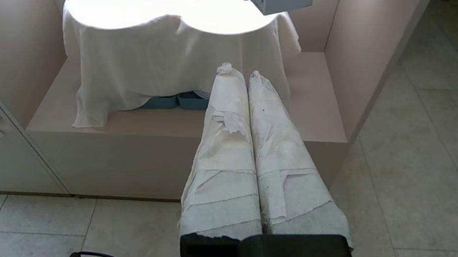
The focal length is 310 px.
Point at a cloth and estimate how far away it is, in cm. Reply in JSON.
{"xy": [150, 39], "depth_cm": 69.0}
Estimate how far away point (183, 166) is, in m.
0.895
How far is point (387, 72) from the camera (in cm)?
58.2
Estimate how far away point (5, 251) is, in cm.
98.9
